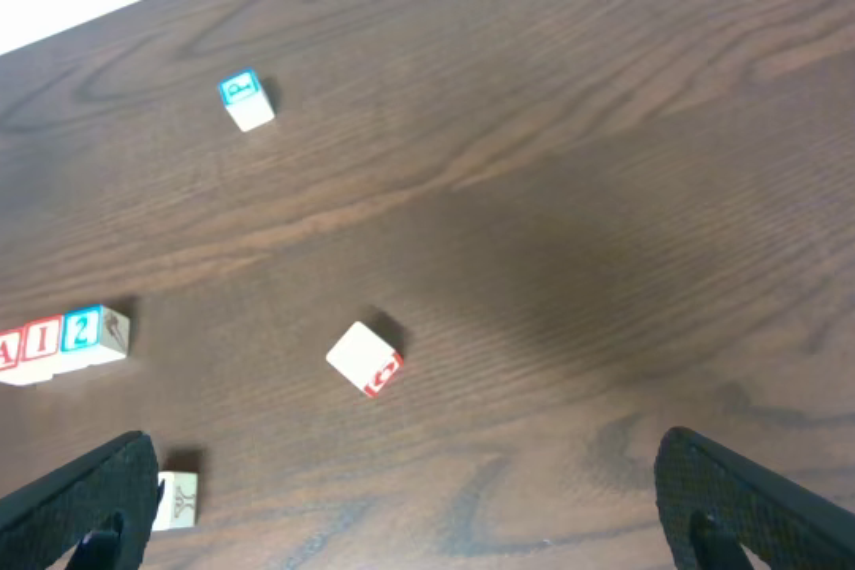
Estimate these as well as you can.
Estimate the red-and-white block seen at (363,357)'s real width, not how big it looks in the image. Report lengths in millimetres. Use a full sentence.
To fit around the red-and-white block seen at (363,357), the fingers should spread 38 mm.

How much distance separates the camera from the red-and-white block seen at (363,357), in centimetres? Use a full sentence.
The red-and-white block seen at (363,357) sits 30.0 cm from the camera.

